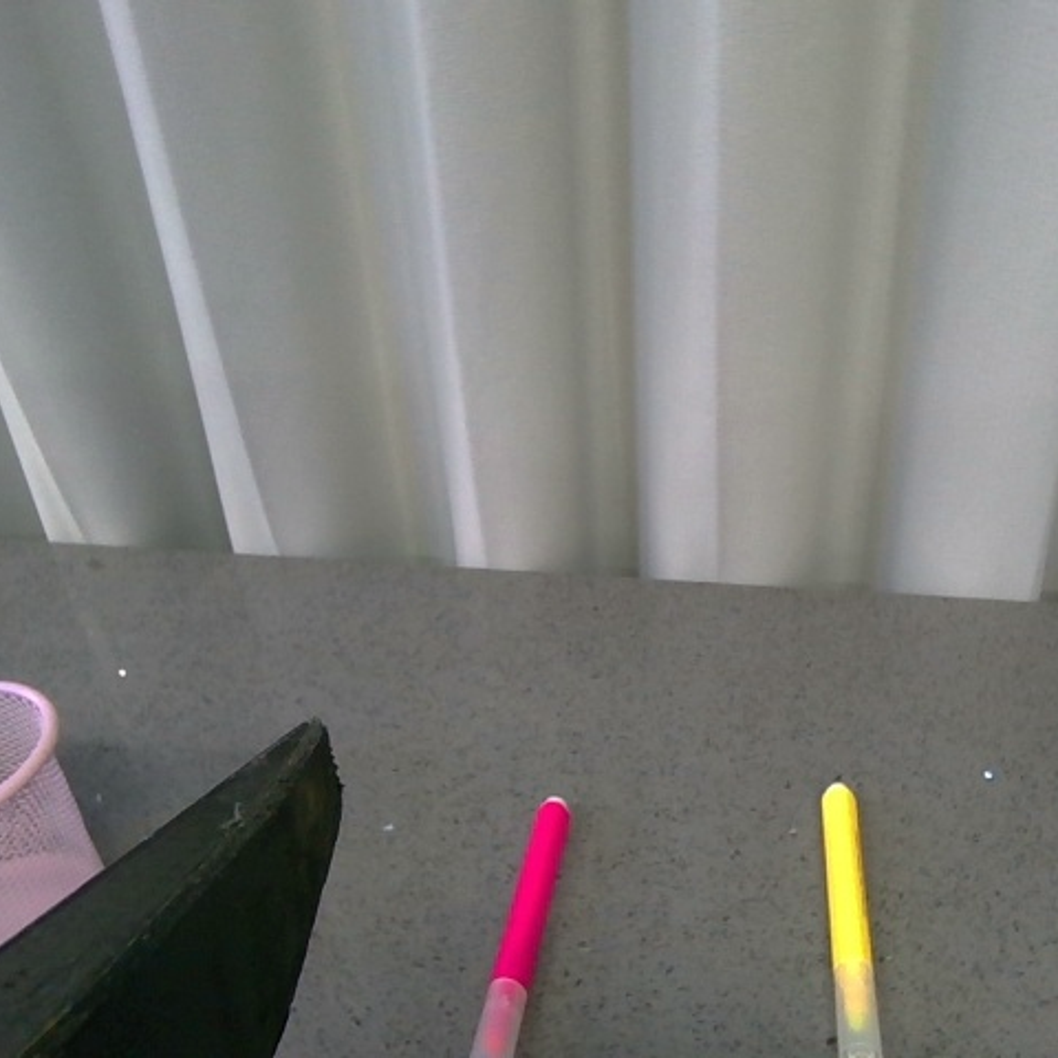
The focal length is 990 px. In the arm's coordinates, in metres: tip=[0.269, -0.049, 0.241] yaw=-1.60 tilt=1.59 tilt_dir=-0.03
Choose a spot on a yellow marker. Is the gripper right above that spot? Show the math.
Yellow marker: pixel (856, 1008)
Where the gripper would land: below the picture
Gap right in the picture ≈ 0.066 m
Gap up in the picture ≈ 0.181 m
Picture right, in the arm's axes = (cos(yaw), sin(yaw)) = (cos(-1.60), sin(-1.60)) = (-0.029, -1.000)
Picture up, in the arm's axes = (-sin(yaw), cos(yaw)) = (1.000, -0.029)
Move = gap right * picture right + gap up * picture up = 0.066 * (-0.029, -1.000) + 0.181 * (1.000, -0.029) = (0.179, -0.071) m
Target = tip + move = (0.269, -0.049) + (0.179, -0.071) = (0.448, -0.120) m
Length of the move = sqrt(0.179^2 + (-0.071)^2) = 0.193 m
Lined up (within 0.02 m)? 0.193 >= 0.02, so no
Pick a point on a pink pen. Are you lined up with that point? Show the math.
Pink pen: pixel (512, 975)
Where the gripper would land: below the picture
Gap right in the picture ≈ -0.075 m
Gap up in the picture ≈ 0.193 m
Picture right, in the arm's axes = (cos(yaw), sin(yaw)) = (cos(-1.60), sin(-1.60)) = (-0.029, -1.000)
Picture up, in the arm's axes = (-sin(yaw), cos(yaw)) = (1.000, -0.029)
Move = gap right * picture right + gap up * picture up = -0.075 * (-0.029, -1.000) + 0.193 * (1.000, -0.029) = (0.195, 0.069) m
Target = tip + move = (0.269, -0.049) + (0.195, 0.069) = (0.464, 0.020) m
Length of the move = sqrt(0.195^2 + 0.069^2) = 0.207 m
Lined up (within 0.02 m)? 0.207 >= 0.02, so no
